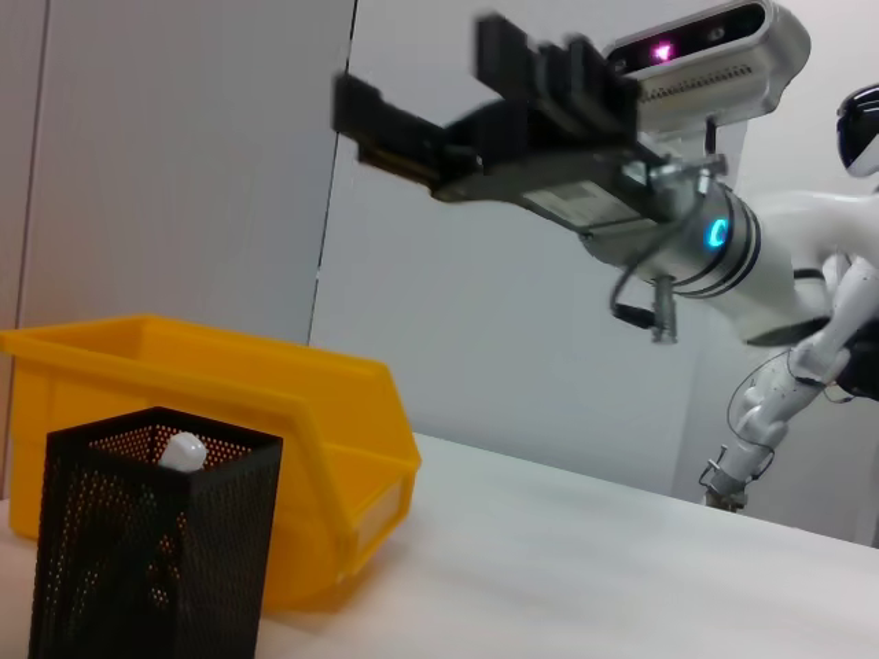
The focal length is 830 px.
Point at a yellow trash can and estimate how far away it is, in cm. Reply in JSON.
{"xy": [349, 459], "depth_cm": 55.2}
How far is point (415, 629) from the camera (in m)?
0.457
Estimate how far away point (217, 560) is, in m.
0.350
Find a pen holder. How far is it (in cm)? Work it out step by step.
Pixel: (154, 552)
Edges: (39, 528), (268, 548)
Span in pixels = sqrt((268 - 39)**2 + (548 - 528)**2) = 230 px
Real span ~ 9.7 cm
Depth = focal length * real span / span in pixels = 830 * 9.7 / 230 = 35.0 cm
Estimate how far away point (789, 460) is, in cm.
256.3
